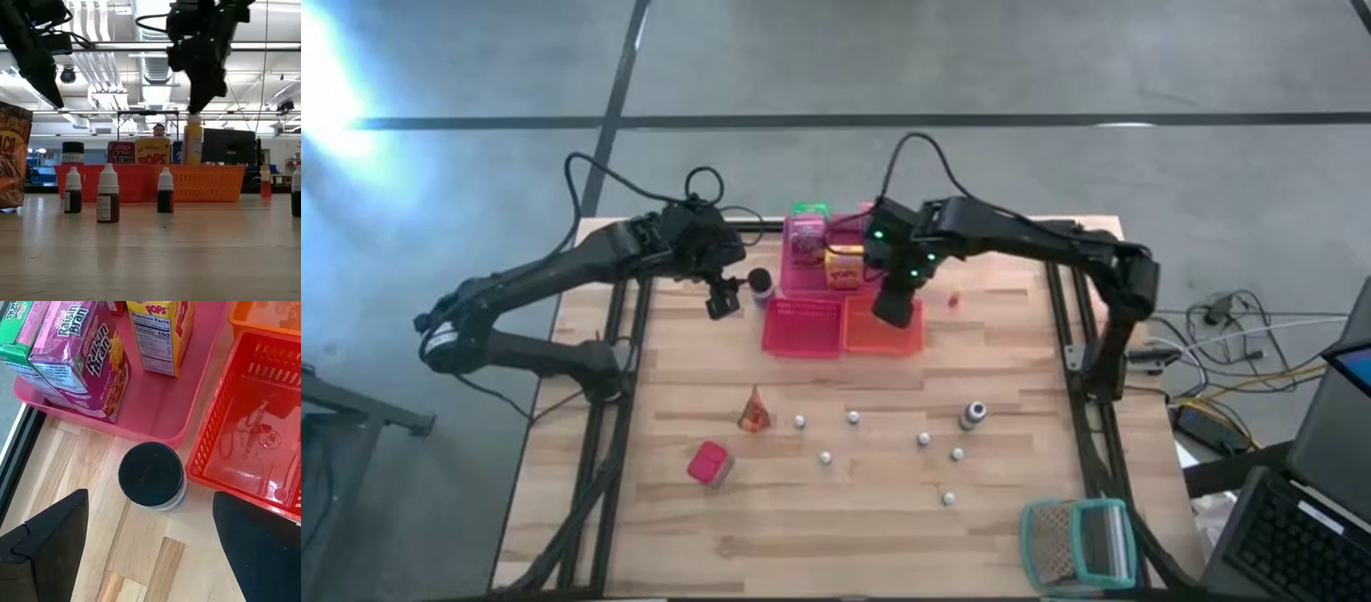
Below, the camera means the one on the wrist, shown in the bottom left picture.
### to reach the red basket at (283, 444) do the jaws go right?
yes

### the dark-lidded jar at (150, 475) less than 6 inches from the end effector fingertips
yes

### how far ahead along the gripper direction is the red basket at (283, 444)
6.4 inches

